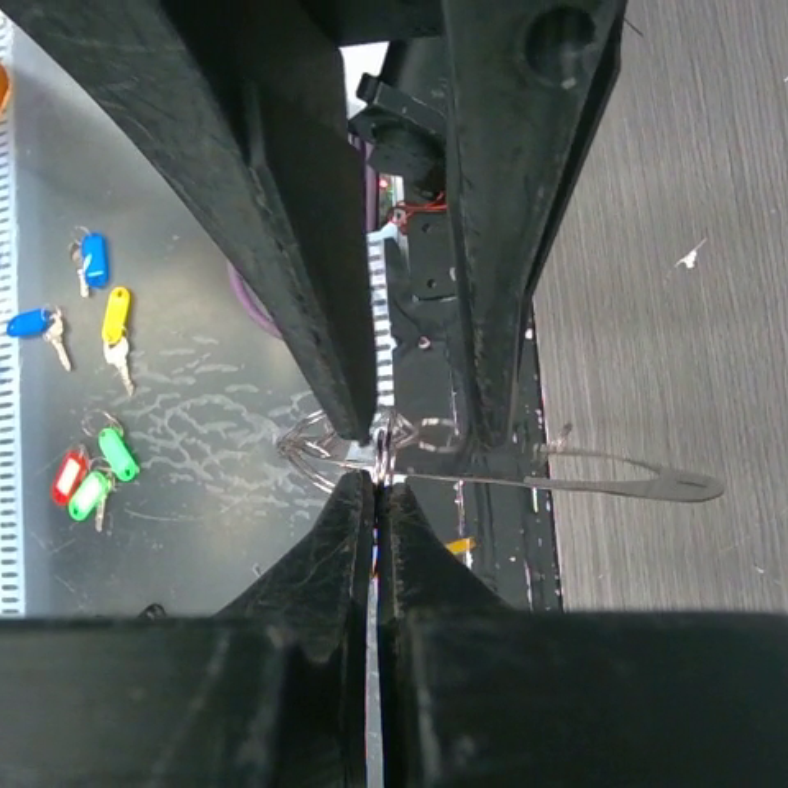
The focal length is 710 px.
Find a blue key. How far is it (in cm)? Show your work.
Pixel: (94, 245)
Opposite edges: (93, 233), (97, 287)
Span in the image = sqrt((97 - 93)^2 + (287 - 233)^2) = 54 px
True span ≈ 4.8 cm
Distance = focal length * true span / span in the image = 710 * 4.8 / 54 = 63.1 cm
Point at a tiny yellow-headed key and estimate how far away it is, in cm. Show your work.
Pixel: (117, 304)
Opposite edges: (111, 346), (121, 288)
Span in the image = sqrt((121 - 111)^2 + (346 - 288)^2) = 59 px
True span ≈ 5.0 cm
Distance = focal length * true span / span in the image = 710 * 5.0 / 59 = 60.2 cm
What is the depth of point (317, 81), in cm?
11.7
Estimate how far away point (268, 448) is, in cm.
53.7
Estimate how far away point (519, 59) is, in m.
0.081
